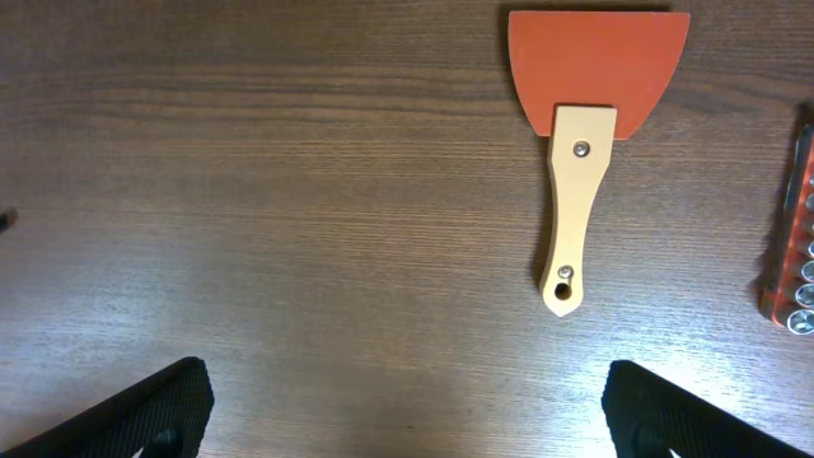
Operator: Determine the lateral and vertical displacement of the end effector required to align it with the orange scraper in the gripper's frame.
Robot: right: 11.0 centimetres, up: 6.1 centimetres
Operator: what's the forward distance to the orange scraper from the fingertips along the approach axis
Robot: 18.7 centimetres
